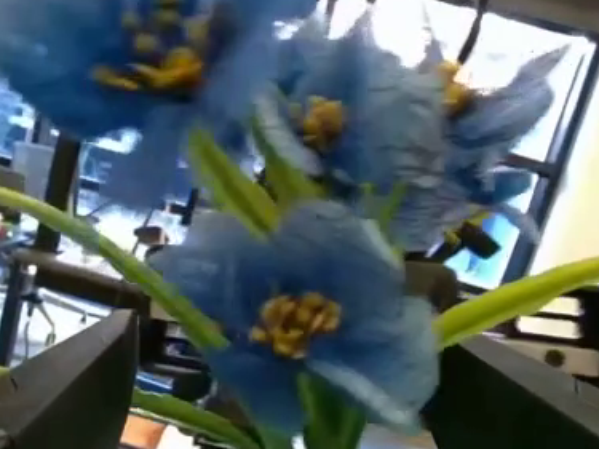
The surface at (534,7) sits 324.8 cm from the camera.
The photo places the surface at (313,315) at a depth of 7.0 cm.
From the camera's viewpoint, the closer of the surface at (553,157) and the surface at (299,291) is the surface at (299,291).
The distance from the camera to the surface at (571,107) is 331.3 cm.
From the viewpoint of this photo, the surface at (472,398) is 8.6 cm away.
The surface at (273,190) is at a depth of 7.8 cm.
